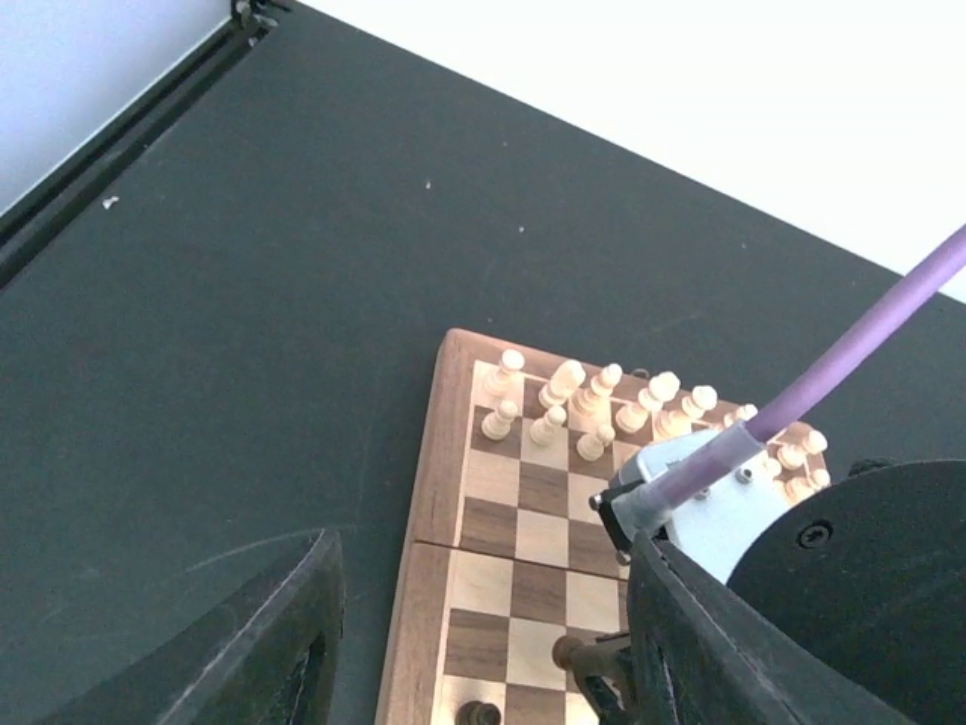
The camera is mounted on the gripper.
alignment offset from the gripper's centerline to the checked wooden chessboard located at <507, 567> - right: 1 centimetre, down: 16 centimetres
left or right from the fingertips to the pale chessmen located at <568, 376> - right
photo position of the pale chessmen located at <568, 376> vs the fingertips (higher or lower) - higher
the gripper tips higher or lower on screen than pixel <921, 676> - higher
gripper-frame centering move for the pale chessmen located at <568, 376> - right: 5 centimetres; down: 9 centimetres
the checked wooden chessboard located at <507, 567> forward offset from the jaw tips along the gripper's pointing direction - 16 centimetres
